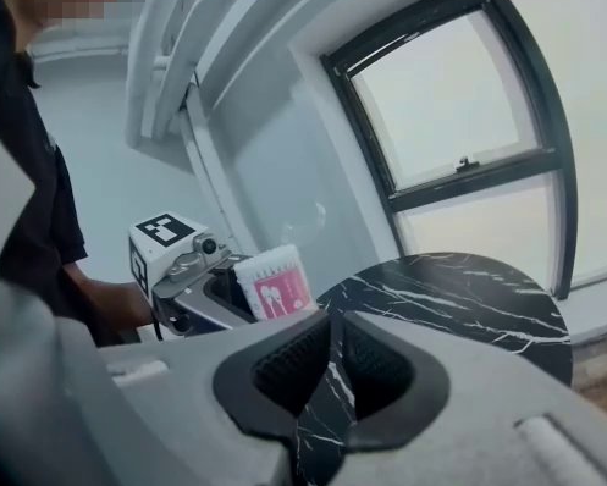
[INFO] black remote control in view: No
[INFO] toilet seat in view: No
